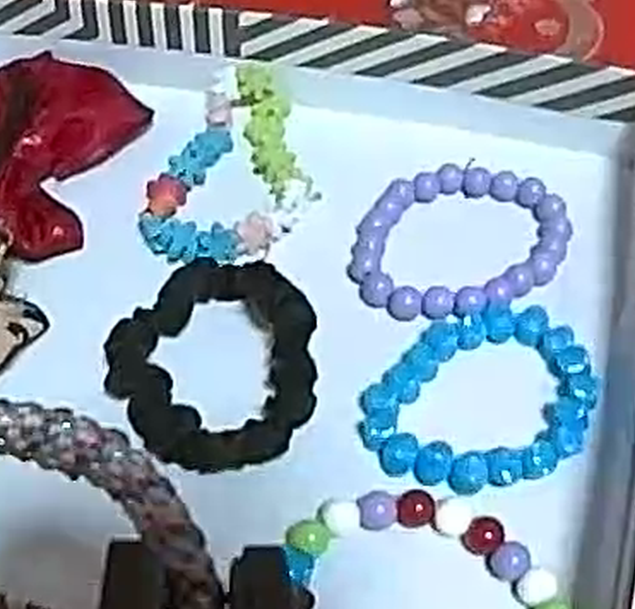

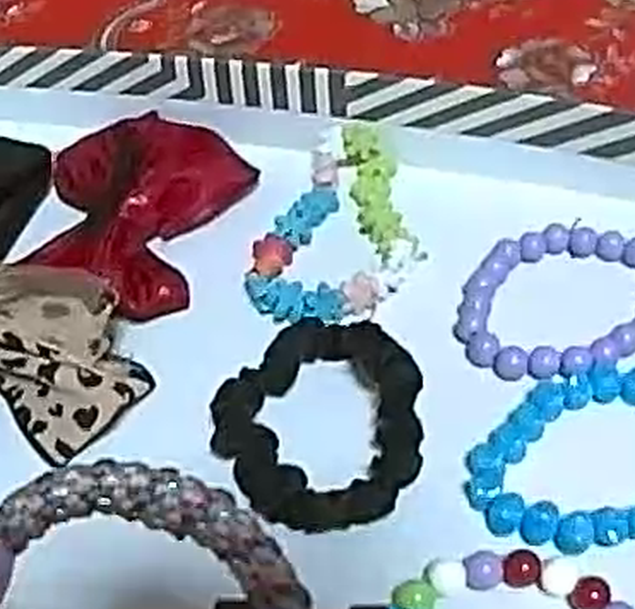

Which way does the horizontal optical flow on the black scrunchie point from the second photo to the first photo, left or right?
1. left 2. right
1
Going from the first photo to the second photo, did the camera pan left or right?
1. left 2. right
1
